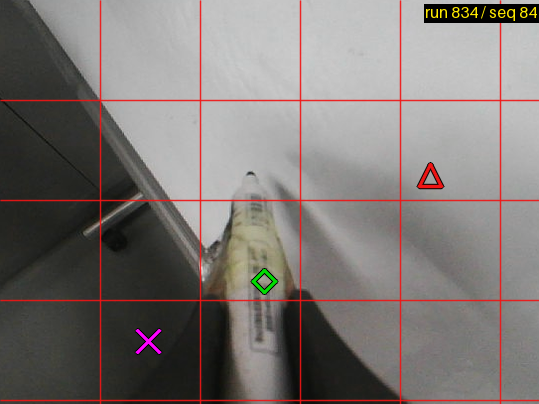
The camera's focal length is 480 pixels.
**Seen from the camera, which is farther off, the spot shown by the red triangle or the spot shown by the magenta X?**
The spot shown by the magenta X

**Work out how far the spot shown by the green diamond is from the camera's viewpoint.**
About 11.2 cm

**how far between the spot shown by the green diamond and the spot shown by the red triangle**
About 8.1 cm

